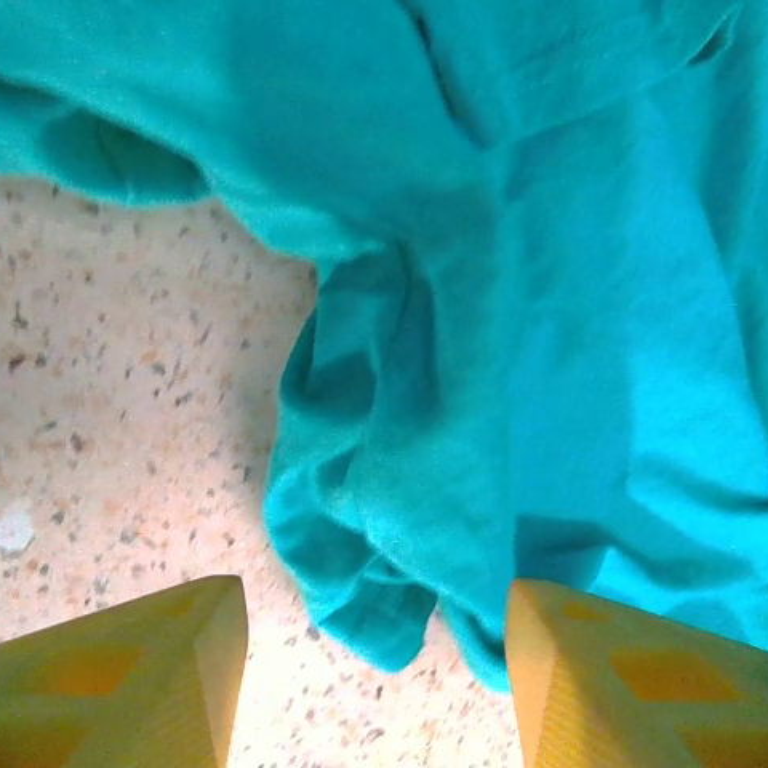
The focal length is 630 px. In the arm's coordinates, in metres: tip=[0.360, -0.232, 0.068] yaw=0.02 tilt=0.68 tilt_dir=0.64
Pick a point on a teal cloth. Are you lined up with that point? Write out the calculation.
Teal cloth: pixel (584, 360)
Going straight down, the gripper lands at: (241, 516)
Gap right in the picture ≈ 0.098 m
Gap up in the picture ≈ 0.032 m
Picture right, in the arm's axes = (cos(yaw), sin(yaw)) = (cos(0.02), sin(0.02)) = (1.000, 0.020)
Picture up, in the arm's axes = (-sin(yaw), cos(yaw)) = (-0.020, 1.000)
Move = gap right × picture right + gap up × picture up = 0.098 × (1.000, 0.020) + 0.032 × (-0.020, 1.000) = (0.097, 0.034) m
Target = tip + move = (0.360, -0.232) + (0.097, 0.034) = (0.457, -0.198) m
Length of the move = √(0.097² + 0.034²) = 0.103 m
Lined up (within 0.02 m)? 0.103 ≥ 0.02, so no
